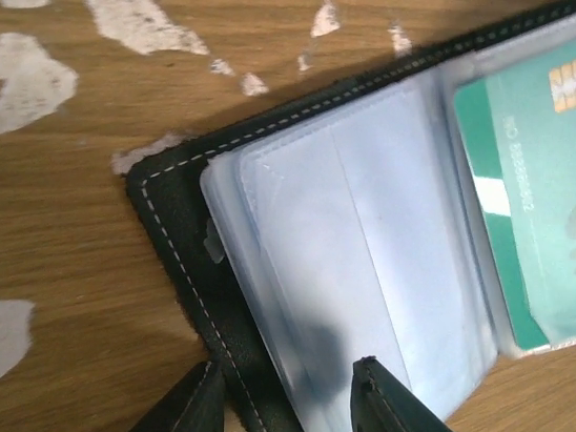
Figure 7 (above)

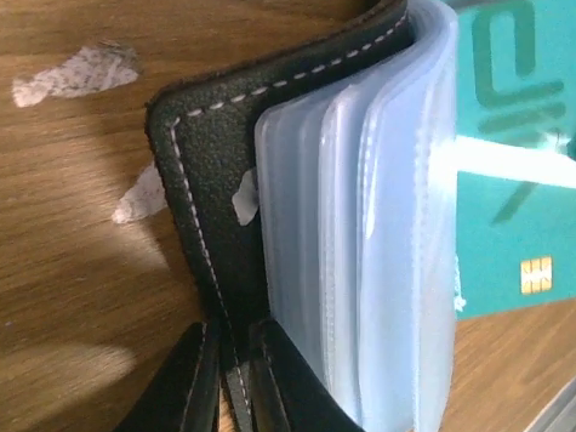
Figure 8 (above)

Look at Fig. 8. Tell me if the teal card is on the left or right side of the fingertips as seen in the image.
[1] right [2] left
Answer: [1]
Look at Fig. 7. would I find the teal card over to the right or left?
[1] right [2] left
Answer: [1]
